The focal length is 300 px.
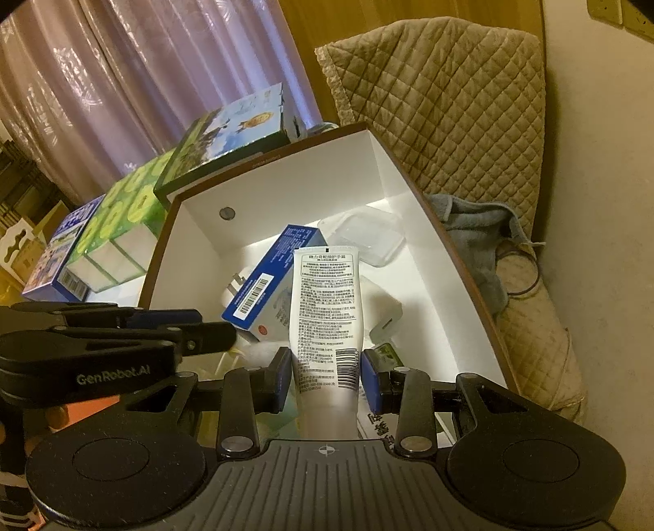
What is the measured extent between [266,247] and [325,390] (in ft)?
0.963

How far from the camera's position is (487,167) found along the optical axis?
514 millimetres

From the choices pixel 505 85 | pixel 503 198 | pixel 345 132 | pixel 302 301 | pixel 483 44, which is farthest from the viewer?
pixel 503 198

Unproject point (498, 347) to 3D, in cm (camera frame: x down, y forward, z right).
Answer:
(3.3, 13.5, 8.7)

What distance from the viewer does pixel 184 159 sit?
386 mm

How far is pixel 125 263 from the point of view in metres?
0.445

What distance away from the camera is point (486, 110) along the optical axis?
433 millimetres

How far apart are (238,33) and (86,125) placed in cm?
97.1

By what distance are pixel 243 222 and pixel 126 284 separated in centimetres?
28.0

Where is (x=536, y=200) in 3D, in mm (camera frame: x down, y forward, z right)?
(-184, 546, 471)

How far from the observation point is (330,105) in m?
0.506

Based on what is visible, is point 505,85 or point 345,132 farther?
point 505,85

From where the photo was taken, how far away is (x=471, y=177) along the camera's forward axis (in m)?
0.535

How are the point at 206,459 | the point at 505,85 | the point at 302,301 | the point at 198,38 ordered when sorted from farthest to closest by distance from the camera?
the point at 198,38
the point at 505,85
the point at 302,301
the point at 206,459

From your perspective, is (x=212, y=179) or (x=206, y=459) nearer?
(x=206, y=459)

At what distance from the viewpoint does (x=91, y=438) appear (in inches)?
1.83

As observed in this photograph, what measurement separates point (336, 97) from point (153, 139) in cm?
123.5

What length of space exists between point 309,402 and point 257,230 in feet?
0.999

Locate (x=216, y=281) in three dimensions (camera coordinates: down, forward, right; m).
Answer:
(-0.001, 0.381, -0.141)

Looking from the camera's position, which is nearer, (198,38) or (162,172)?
(162,172)

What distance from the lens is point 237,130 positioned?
37.9 cm

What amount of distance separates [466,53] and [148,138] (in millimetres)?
1481

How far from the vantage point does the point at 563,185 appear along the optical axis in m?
0.512
